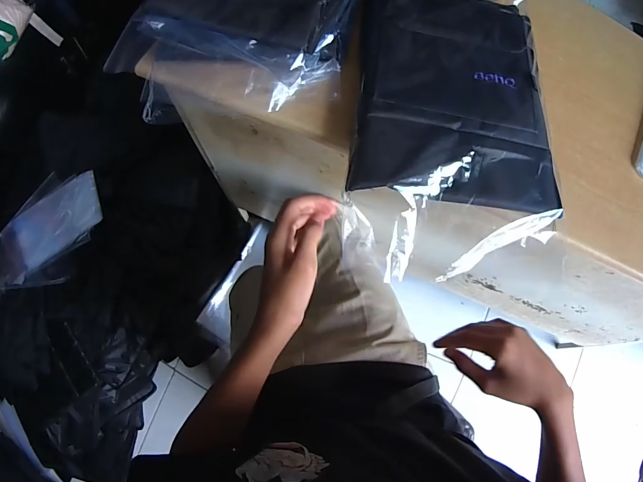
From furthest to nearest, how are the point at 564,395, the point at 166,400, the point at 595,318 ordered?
the point at 166,400, the point at 595,318, the point at 564,395

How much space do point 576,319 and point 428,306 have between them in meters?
0.490

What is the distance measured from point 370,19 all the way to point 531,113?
0.854 feet

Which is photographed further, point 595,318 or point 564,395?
point 595,318

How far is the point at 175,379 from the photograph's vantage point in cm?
113.0

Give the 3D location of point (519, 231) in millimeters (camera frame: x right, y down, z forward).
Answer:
(230, -8, 411)

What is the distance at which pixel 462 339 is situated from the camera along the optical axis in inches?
14.43

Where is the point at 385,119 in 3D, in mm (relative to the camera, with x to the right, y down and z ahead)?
(71, -138, 420)

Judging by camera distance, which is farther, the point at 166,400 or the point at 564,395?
the point at 166,400

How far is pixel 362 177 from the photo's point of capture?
1.341 feet

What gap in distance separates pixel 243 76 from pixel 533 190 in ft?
1.270

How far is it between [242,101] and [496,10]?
404 millimetres

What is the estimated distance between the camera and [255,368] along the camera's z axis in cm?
37.4

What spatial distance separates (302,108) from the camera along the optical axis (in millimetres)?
459

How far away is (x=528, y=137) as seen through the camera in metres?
0.418

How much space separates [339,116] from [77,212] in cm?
86.3

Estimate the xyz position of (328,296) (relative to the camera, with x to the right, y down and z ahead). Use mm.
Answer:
(10, 86, 596)

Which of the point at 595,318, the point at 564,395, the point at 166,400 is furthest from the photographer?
the point at 166,400

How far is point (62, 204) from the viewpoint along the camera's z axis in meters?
0.928

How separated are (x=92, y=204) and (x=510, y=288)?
1098 millimetres

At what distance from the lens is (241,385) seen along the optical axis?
0.372m

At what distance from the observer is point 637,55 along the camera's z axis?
520mm
